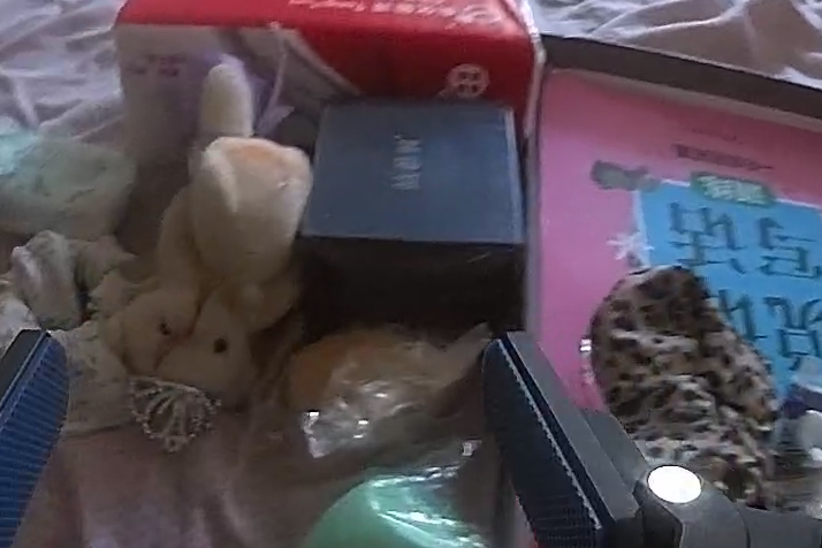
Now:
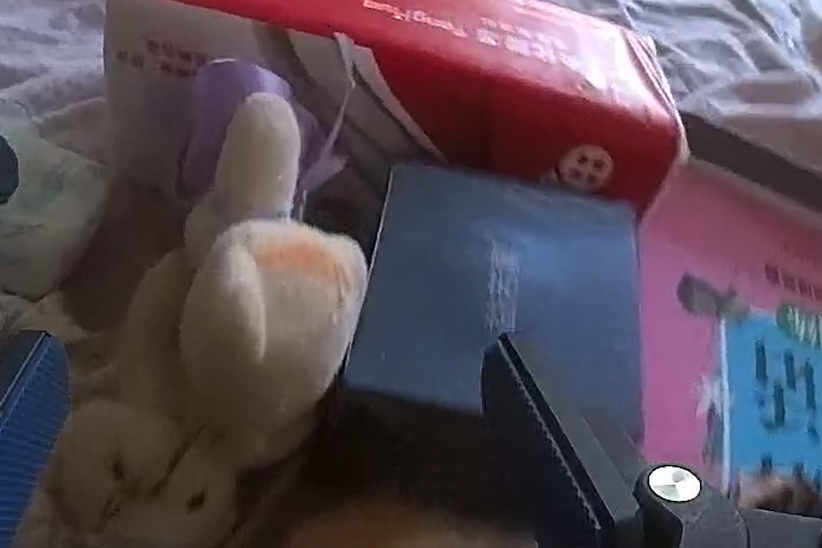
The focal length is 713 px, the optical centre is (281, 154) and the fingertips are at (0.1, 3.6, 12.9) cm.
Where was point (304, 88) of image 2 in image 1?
[252, 62]
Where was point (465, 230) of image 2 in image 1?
[380, 139]
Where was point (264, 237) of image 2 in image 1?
[228, 143]
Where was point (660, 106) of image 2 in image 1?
[516, 25]
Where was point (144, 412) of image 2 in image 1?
[176, 289]
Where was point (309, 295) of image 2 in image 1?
[262, 173]
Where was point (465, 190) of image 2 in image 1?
[380, 113]
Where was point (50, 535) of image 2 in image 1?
[122, 388]
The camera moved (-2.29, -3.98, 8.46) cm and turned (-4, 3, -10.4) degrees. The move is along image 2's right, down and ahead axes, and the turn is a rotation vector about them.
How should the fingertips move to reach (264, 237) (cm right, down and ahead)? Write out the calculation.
Same point in image 1: (228, 143)
Lens distortion: small
Corrected for the turn = (228, 143) rotated by (4, -3, 10.4) degrees = (198, 80)
Parallax in y = 80 - 237 = -157 px
Pixels from centre = 80 - 154 = -74 px
Depth = (focal length × move down - pixels from centre × move ahead) / parallax = (713 × (-3.98) - (-74) × 8.46) / (-157) = (-2837.74 - (-626.04)) / (-157) = -2211.7 / (-157) = 14.1 cm
Right of the camera = (x - centre x) × depth / focal length = (264 - 281) × 14.1 / 713 = -0.3 cm
Down from the camera = (y - centre y) × depth / focal length = (237 - 154) × 14.1 / 713 = 1.6 cm
Offset = (right, down, depth) - fingertips = (-0.3, 1.6, 14.1) - (0.1, 3.6, 12.9) = (-0.4, -2.0, 1.2) cm
Is that point where the fingertips would close? no
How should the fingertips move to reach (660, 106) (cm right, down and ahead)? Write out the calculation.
Same point in image 1: (516, 25)
Lens distortion: too large to triangulate
Estimated depth ≈ 19.2 cm
Right of the camera ≈ 11.3 cm
Down from the camera ≈ -1.4 cm
Offset = (right, down, depth) - fingertips = (11.3, -1.4, 19.2) - (0.1, 3.6, 12.9) = (11.2, -5.0, 6.3) cm
Is that point where the fingertips would close? no
